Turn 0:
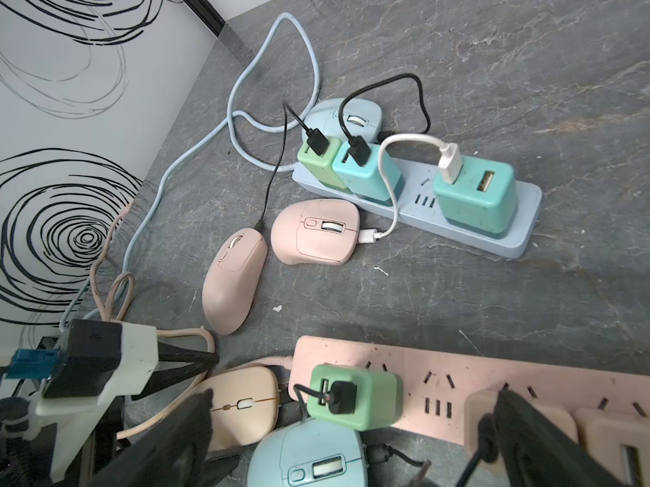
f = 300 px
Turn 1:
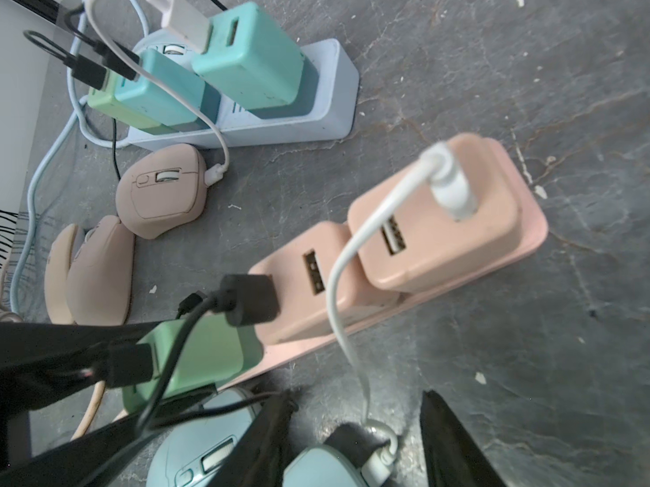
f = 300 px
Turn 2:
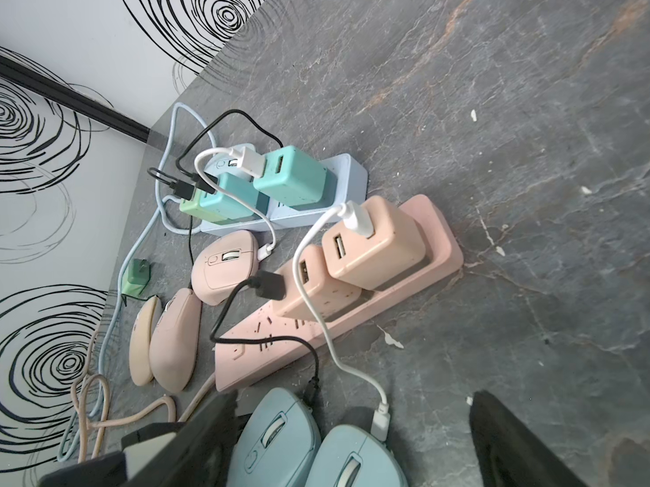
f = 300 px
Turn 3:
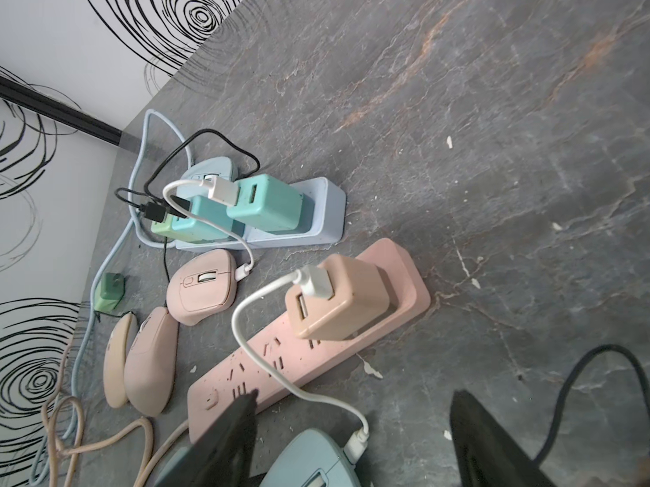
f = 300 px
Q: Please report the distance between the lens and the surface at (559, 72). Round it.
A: 15 cm.
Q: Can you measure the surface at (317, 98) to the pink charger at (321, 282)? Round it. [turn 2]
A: 24 cm.
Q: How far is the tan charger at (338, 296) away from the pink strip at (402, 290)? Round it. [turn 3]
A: 5 cm.
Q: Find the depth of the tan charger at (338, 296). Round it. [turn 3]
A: 13 cm.
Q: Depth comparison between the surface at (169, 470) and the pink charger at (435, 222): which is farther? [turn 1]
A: The surface at (169, 470).
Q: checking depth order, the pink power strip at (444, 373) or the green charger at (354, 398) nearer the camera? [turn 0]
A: The green charger.
